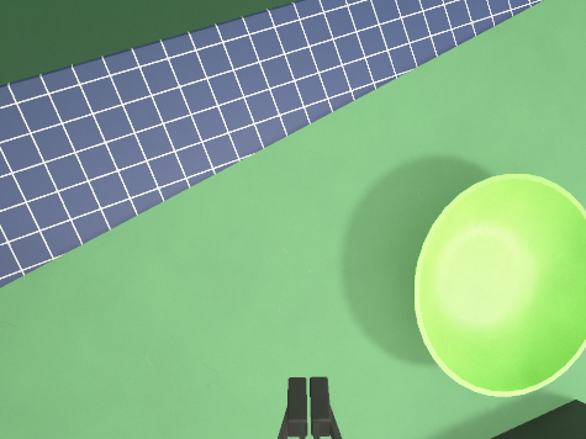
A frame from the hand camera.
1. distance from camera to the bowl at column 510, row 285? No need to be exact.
about 252 millimetres
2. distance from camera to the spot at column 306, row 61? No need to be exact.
about 232 millimetres
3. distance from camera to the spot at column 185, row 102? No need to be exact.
about 218 millimetres
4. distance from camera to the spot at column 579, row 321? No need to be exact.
about 236 millimetres
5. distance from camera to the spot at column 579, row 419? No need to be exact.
about 247 millimetres
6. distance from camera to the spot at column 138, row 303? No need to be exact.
about 209 millimetres
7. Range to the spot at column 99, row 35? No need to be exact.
about 536 millimetres
